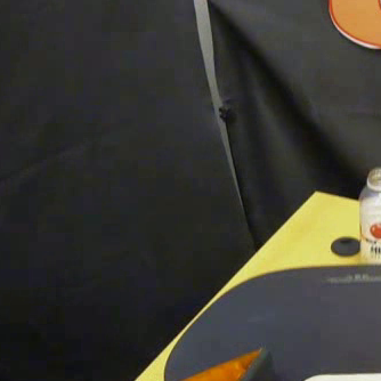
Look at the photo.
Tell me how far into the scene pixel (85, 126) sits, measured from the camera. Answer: It's 74.3 centimetres away.
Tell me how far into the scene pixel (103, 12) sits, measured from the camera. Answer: It's 68.2 centimetres away.
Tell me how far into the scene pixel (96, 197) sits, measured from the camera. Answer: It's 79.7 centimetres away.
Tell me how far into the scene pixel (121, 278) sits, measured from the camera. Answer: It's 86.7 centimetres away.
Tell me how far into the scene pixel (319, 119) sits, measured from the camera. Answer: It's 72.0 centimetres away.
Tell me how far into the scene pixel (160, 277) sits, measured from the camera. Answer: It's 92.7 centimetres away.
